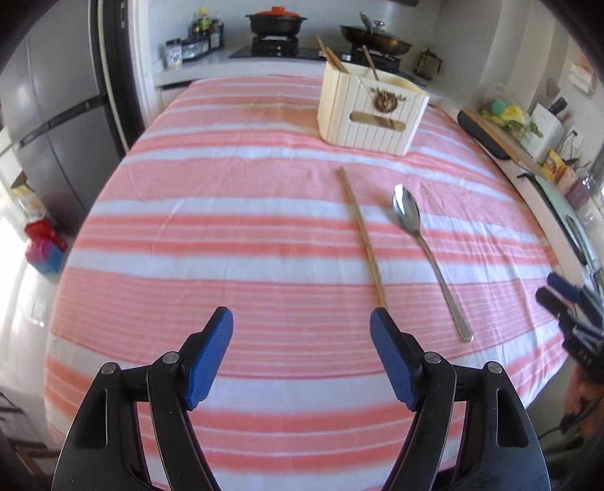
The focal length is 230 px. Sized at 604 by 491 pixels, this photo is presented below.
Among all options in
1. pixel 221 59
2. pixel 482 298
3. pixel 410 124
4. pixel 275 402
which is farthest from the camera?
pixel 221 59

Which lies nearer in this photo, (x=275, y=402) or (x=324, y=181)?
(x=275, y=402)

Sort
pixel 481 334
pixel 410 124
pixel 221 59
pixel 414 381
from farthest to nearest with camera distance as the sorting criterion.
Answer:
pixel 221 59
pixel 410 124
pixel 481 334
pixel 414 381

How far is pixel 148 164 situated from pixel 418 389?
391mm

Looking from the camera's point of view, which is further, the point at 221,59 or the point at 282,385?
the point at 221,59

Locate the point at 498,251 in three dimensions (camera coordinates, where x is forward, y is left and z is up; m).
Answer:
(0.265, -0.307, -0.002)

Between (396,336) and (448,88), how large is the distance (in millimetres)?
1289

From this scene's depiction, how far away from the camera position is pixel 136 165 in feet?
0.919

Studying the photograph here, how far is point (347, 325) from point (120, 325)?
0.204 m

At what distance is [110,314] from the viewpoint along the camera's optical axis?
6.29 inches

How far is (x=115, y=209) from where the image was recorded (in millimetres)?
230

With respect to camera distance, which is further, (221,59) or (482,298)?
(221,59)

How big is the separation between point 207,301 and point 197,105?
0.454 metres

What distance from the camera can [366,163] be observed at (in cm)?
32.6

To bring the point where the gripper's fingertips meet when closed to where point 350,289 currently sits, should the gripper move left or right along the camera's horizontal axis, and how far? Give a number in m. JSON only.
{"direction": "right", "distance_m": 0.046}

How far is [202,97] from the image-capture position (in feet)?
1.452

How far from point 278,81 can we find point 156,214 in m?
0.550

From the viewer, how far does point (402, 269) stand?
226 mm

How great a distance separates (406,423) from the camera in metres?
0.137

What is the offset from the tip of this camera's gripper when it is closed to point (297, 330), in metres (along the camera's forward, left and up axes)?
(0.050, 0.002, -0.030)

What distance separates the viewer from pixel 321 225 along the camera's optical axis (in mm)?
247

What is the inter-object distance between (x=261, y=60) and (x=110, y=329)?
0.762 meters

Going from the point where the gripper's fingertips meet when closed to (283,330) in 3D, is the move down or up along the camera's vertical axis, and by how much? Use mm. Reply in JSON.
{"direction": "down", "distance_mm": 30}

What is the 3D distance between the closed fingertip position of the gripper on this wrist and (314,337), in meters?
0.062

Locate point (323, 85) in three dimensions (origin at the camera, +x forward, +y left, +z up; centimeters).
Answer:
(33.3, -4.1, 28.7)

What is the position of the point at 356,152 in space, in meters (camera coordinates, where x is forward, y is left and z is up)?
(0.341, -0.090, 0.155)

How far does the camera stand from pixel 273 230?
23.7cm
